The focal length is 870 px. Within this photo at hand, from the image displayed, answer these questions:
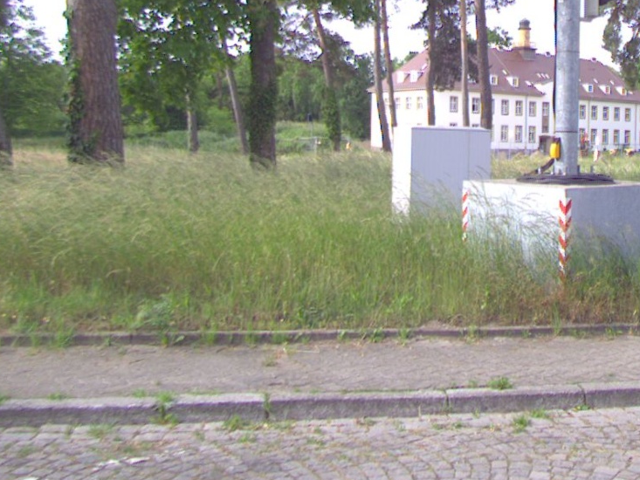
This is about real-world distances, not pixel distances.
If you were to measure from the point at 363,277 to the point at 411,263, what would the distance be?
1.63 ft

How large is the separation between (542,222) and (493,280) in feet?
1.97

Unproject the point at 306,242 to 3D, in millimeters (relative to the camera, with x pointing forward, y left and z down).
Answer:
(7674, 103, 11)

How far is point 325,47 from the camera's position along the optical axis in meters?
58.4

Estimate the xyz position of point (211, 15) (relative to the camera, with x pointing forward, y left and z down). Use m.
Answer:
(18.21, 2.22, -4.50)

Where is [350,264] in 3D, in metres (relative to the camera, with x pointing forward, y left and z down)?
(7.47, -0.28, 0.19)

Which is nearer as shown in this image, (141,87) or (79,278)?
(79,278)

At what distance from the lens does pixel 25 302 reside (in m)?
6.97

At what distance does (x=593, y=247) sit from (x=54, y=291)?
14.2 ft

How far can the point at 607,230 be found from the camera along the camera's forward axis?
7191 mm

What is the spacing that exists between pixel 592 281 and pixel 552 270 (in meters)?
0.34

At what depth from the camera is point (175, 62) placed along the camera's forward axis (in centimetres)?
1891

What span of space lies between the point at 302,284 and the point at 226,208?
190 centimetres

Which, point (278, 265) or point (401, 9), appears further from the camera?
point (401, 9)

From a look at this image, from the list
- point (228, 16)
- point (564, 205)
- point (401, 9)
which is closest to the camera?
point (564, 205)

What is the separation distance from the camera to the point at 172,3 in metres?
20.4

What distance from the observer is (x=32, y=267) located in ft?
23.9

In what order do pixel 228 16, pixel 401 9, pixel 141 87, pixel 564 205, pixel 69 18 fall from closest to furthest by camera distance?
pixel 564 205, pixel 69 18, pixel 228 16, pixel 141 87, pixel 401 9

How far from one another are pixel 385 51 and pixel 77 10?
44.1 meters

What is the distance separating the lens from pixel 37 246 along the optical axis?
7.34 metres

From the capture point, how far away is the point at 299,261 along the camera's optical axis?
771 centimetres

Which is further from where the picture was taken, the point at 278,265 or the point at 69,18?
the point at 69,18

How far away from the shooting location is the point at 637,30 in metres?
69.2
